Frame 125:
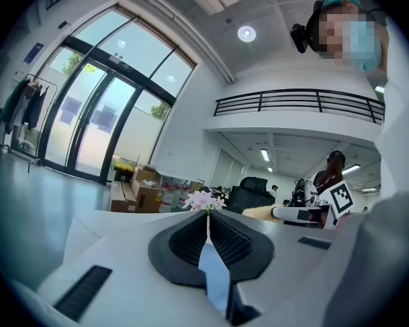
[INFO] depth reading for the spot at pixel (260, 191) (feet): 3
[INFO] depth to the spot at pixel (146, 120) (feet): 7
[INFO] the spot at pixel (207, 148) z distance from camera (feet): 11
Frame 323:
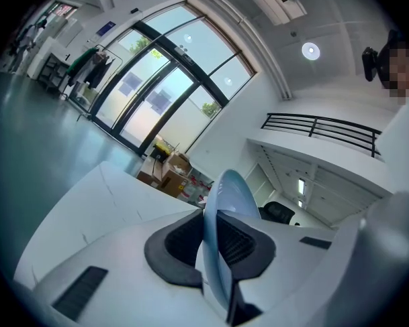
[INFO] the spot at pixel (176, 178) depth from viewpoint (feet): 6
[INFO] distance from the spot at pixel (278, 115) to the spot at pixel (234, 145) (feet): 6
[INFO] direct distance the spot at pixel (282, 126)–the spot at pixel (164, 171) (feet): 11
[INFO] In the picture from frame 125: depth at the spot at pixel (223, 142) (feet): 13
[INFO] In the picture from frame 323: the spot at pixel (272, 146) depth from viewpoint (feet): 8
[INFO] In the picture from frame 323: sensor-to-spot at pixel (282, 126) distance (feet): 8
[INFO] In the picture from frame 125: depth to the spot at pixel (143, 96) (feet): 7
